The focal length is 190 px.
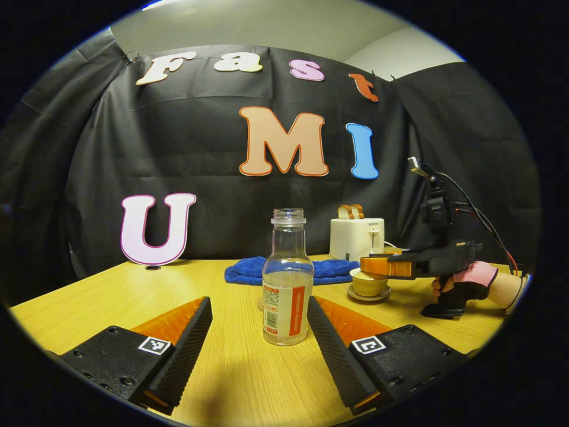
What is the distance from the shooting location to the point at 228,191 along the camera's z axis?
636 millimetres

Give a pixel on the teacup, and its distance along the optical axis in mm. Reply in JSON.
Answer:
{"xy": [368, 284], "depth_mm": 286}

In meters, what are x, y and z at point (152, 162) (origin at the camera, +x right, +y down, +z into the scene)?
(-0.480, -0.220, 0.552)

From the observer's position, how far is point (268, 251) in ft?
2.22

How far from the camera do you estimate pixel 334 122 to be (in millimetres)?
724

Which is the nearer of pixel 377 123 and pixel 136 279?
pixel 136 279

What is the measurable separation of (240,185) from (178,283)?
417mm

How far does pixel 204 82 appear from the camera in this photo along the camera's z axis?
22.33 inches

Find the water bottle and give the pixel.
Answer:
(287, 284)

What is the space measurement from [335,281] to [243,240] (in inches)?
14.73

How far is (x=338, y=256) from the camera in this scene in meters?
0.59

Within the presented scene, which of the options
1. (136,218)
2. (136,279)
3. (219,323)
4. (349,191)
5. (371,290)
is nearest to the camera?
(219,323)

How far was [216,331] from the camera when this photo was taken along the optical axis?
20.4 cm

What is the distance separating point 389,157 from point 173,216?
38.30 inches

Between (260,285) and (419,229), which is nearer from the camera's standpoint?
(260,285)

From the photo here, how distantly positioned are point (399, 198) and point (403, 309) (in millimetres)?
708

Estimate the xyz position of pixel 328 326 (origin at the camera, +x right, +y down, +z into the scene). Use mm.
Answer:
(30, 80, 97)

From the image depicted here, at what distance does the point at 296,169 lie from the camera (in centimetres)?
68.4

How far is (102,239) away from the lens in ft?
1.59
